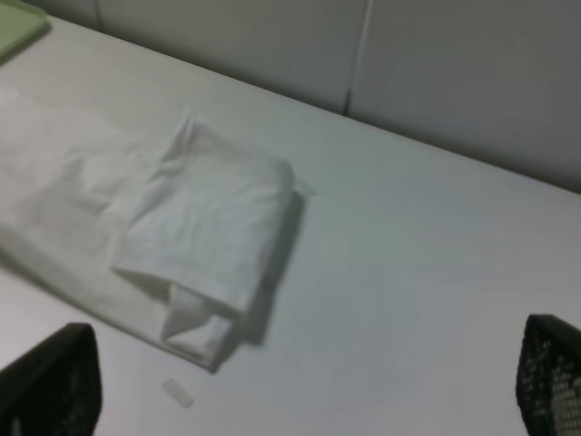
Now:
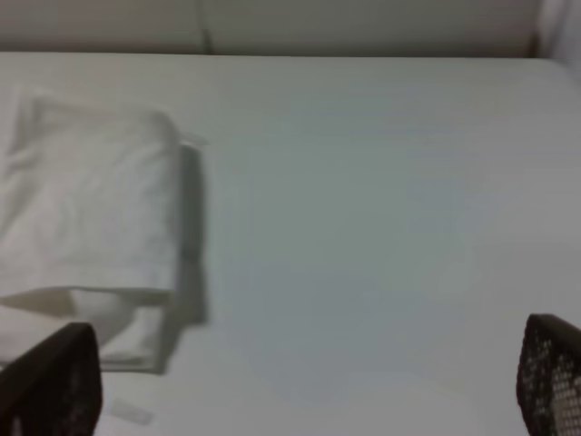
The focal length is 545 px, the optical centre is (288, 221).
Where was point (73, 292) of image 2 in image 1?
[171, 286]
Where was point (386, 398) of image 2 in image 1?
out of view
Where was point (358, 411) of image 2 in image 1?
out of view
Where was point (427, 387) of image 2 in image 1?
out of view
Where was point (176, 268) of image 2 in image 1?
[252, 294]
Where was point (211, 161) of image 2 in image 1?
[310, 214]
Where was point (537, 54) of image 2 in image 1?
out of view
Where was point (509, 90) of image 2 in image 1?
out of view
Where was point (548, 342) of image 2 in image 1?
on the gripper
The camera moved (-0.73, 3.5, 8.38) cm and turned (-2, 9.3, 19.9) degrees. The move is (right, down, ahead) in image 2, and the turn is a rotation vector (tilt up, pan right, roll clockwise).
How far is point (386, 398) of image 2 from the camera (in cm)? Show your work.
Same point in image 1: out of view, so can't triangulate
Depth by eye ≈ 34.1 cm
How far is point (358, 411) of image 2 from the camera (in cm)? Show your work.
Same point in image 1: out of view, so can't triangulate
Depth by eye ≈ 33.2 cm
